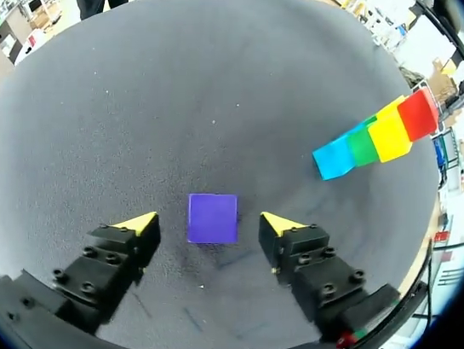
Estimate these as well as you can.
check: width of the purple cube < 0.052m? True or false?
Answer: true
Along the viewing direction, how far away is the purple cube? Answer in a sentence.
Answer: It's roughly 0.099m from the lens.
